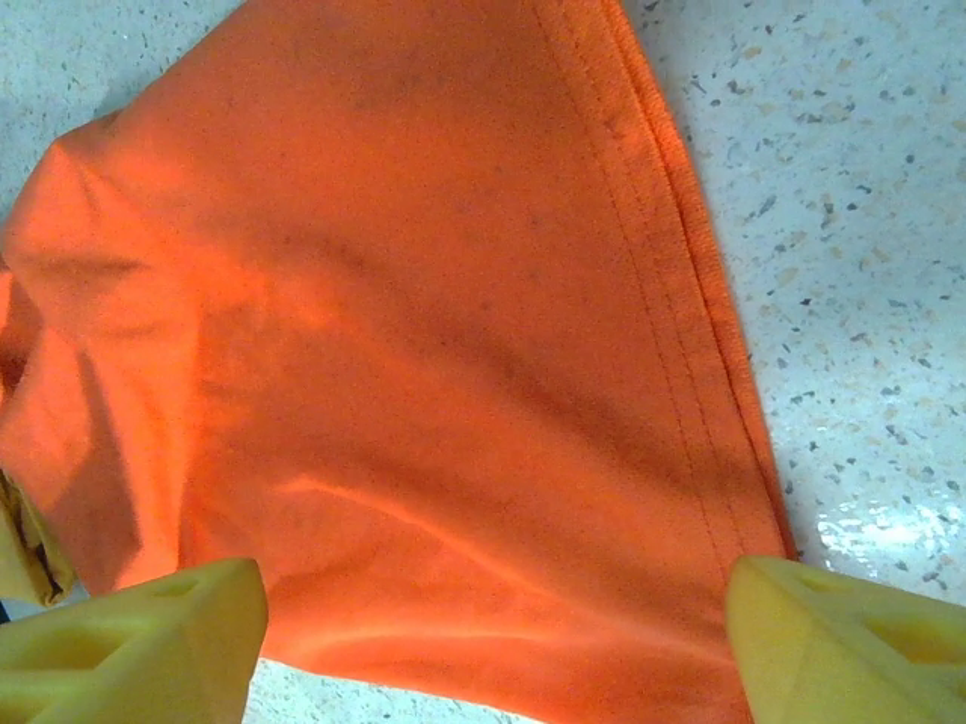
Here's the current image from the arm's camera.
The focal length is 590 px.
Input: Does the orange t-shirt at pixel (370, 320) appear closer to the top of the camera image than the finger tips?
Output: Yes.
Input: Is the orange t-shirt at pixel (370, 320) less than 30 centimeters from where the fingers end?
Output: Yes.
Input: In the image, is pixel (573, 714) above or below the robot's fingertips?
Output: Below.
